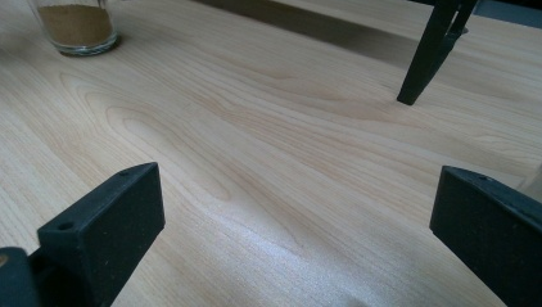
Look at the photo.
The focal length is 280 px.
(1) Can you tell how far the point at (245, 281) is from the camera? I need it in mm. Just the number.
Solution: 89
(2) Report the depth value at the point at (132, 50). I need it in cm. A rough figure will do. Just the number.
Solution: 20
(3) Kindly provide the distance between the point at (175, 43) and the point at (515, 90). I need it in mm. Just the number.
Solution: 243
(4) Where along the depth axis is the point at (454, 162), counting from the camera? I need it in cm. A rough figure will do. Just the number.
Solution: 13
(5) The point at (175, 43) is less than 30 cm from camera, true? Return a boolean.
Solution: true
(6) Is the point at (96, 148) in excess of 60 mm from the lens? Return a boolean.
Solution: true
